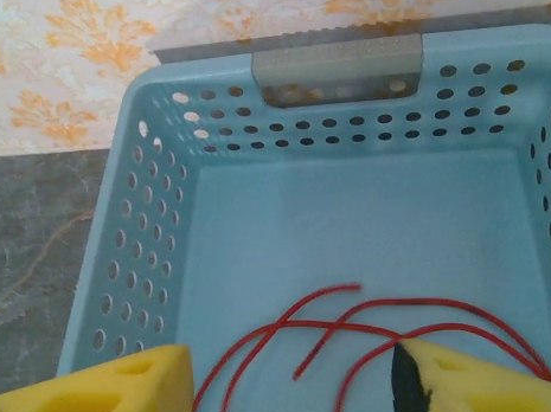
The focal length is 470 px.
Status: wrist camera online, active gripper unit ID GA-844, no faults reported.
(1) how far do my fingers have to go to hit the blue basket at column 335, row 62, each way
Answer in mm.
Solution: right by 22 mm / up by 32 mm / forward by 154 mm
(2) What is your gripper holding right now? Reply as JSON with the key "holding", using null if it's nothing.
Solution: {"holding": null}
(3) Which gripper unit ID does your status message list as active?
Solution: GA-844
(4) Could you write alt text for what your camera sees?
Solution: Thin red cords lie curled in a light blue plastic basket with perforated sides.
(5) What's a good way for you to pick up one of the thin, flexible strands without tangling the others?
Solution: Pinch a free end and lift slowly
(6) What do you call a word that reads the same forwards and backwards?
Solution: A palindrome
